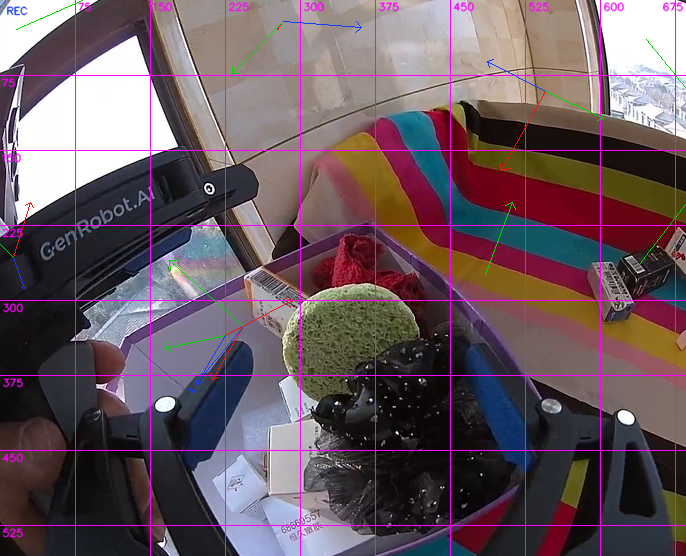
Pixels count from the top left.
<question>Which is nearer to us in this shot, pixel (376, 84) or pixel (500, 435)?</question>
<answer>Pixel (500, 435)</answer>
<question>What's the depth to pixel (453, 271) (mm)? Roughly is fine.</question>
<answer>Approximately 354 millimetres</answer>
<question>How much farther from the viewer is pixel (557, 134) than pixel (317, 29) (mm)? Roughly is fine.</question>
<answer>Approximately 79 millimetres</answer>
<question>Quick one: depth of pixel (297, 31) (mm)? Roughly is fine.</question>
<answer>Approximately 211 millimetres</answer>
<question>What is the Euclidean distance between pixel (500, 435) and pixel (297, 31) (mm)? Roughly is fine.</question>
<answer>Approximately 342 millimetres</answer>
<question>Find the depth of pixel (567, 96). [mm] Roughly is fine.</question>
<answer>Approximately 403 millimetres</answer>
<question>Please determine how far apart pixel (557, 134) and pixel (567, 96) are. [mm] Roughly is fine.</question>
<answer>Approximately 287 millimetres</answer>
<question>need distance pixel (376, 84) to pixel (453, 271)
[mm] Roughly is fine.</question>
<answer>Approximately 249 millimetres</answer>
